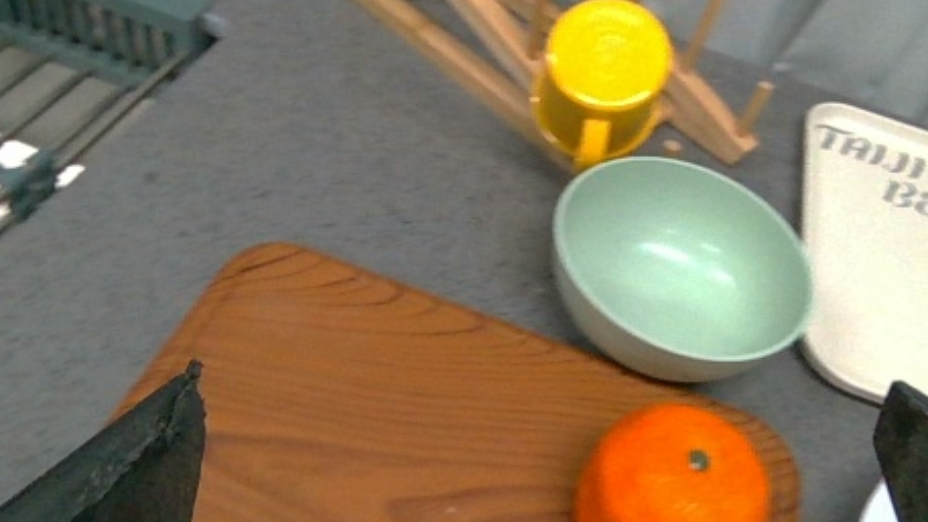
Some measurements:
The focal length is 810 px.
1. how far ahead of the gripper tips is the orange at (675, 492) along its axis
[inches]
5.2 in
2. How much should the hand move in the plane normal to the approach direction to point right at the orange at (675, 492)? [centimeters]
6.8 cm to the right and 15.3 cm down
